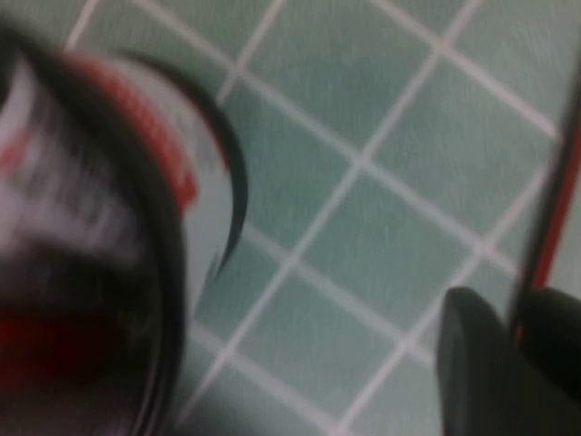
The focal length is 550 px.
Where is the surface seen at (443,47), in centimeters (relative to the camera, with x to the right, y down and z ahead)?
(5.1, -5.6, 18.6)

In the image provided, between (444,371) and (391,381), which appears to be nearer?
(444,371)

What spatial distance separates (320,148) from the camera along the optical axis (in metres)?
0.194

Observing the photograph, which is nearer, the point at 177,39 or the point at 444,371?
the point at 444,371

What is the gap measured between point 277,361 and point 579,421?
0.146 m

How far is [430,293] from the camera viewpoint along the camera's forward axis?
0.656 ft

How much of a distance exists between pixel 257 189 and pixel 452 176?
0.222ft

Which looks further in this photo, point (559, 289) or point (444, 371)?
point (559, 289)

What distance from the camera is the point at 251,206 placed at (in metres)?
0.199

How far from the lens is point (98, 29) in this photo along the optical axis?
0.626 feet

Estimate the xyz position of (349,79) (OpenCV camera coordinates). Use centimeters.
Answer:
(2.0, -4.7, 19.0)

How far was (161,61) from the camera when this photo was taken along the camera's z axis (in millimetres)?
191

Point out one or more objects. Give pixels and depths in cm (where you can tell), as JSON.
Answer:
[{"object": "holder", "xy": [87, 236]}, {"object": "pen", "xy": [551, 218], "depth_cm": 19.1}]

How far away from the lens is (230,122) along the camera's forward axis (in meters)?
0.193

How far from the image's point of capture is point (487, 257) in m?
0.196

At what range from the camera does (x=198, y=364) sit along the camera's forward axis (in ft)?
0.684

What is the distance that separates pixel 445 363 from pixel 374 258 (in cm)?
8.8
